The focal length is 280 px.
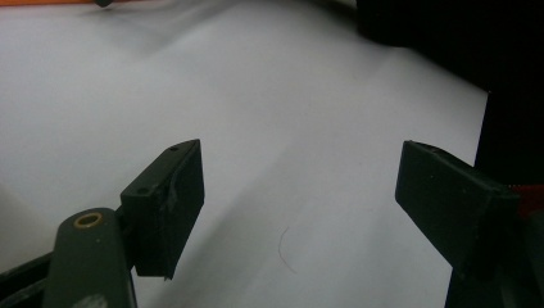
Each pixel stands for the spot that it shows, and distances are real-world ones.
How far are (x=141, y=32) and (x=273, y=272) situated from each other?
0.596 ft

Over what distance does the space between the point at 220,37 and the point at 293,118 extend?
0.088 meters

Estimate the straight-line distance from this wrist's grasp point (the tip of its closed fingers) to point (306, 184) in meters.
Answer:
0.052

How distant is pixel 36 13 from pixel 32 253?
162mm

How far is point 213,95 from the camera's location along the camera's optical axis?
0.180 metres

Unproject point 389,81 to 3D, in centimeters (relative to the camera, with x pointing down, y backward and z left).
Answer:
(-5.9, -22.7, -9.6)

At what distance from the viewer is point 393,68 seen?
0.237 metres

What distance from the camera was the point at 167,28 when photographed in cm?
20.4

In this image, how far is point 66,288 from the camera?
4.6cm

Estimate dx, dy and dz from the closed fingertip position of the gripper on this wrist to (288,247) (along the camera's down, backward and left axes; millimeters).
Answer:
(44, -27, 2)

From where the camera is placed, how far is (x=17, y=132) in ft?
0.457

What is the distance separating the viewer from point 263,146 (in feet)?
0.549

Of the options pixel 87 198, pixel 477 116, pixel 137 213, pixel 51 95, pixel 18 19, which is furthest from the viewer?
pixel 477 116

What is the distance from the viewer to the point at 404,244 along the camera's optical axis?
153mm

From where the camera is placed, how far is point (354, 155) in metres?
0.179

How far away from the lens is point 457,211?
0.073 m

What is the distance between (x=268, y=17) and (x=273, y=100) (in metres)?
0.095

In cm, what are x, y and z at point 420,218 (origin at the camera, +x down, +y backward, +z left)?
(2.1, -8.9, -4.8)

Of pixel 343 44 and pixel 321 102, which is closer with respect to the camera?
pixel 321 102

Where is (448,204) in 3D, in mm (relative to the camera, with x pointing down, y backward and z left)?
(14, -76, -49)

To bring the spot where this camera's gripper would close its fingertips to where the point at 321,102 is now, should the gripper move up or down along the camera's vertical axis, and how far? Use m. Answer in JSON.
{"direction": "up", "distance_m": 0.039}

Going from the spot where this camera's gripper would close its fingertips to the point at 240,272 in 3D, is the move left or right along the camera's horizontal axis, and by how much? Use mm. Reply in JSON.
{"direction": "left", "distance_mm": 24}

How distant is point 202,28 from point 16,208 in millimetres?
161

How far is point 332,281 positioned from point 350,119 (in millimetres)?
107

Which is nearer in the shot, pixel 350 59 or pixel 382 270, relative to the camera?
pixel 382 270

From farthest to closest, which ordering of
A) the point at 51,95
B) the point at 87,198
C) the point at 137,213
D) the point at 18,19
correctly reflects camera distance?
the point at 18,19, the point at 51,95, the point at 87,198, the point at 137,213
